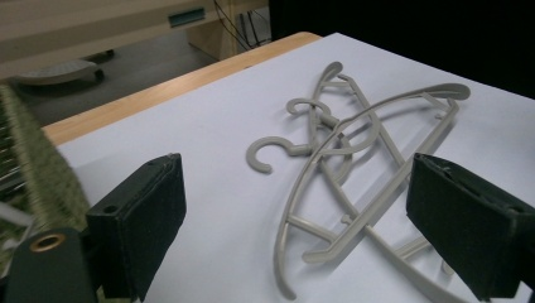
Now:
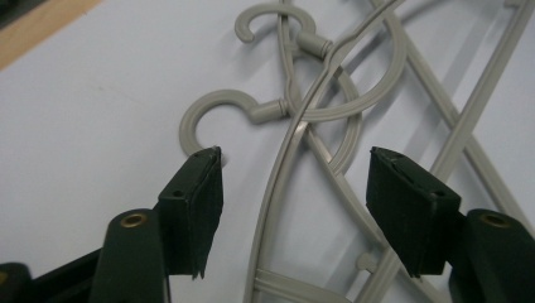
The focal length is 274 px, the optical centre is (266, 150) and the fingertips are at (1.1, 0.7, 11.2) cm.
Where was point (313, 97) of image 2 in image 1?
[325, 144]
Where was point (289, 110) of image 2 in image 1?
[311, 150]
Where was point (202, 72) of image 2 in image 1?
[262, 127]
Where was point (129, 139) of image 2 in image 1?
[216, 154]
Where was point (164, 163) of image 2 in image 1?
[236, 168]
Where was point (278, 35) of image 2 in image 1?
[308, 115]
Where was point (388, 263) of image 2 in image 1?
[358, 220]
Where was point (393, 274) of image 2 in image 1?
[360, 225]
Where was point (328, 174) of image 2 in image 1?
[331, 183]
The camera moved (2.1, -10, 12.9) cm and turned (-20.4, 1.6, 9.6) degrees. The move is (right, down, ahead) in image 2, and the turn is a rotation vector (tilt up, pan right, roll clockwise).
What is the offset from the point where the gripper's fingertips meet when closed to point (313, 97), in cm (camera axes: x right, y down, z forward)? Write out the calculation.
In image 1: (325, 144)
Lens distortion: small
Without the rotation = (325, 144) rotated by (20.4, -1.6, -9.6) degrees = (311, 32)
Parallax in y = 32 - 97 = -65 px
Pixels from centre = 32 - 150 = -118 px
Depth = (focal length * move down - pixels from centre * move ahead) / parallax = (274 * (-10) - (-118) * 12.9) / (-65) = (-2740 - (-1522.2)) / (-65) = -1217.8 / (-65) = 18.7 cm
Right of the camera = (x - centre x) * depth / focal length = (313 - 266) * 18.7 / 274 = 3.2 cm
Down from the camera = (y - centre y) * depth / focal length = (97 - 150) * 18.7 / 274 = -3.6 cm
From the fingertips = (right, down, depth) - fingertips = (3.2, -3.6, 18.7) - (1.1, 0.7, 11.2) = (2.1, -4.3, 7.5) cm
Would the fingertips close on that exact spot? no
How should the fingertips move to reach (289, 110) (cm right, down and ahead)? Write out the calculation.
In image 1: (311, 150)
Lens distortion: small
Without the rotation = (311, 150) rotated by (20.4, -1.6, -9.6) degrees = (297, 41)
Parallax in y = 41 - 110 = -69 px
Pixels from centre = 41 - 150 = -109 px
Depth = (focal length * move down - pixels from centre * move ahead) / parallax = (274 * (-10) - (-109) * 12.9) / (-69) = (-2740 - (-1406.1)) / (-69) = -1333.9 / (-69) = 19.3 cm
Right of the camera = (x - centre x) * depth / focal length = (289 - 266) * 19.3 / 274 = 1.6 cm
Down from the camera = (y - centre y) * depth / focal length = (110 - 150) * 19.3 / 274 = -2.8 cm
From the fingertips = (right, down, depth) - fingertips = (1.6, -2.8, 19.3) - (1.1, 0.7, 11.2) = (0.5, -3.5, 8.1) cm
Would the fingertips close on that exact spot? no
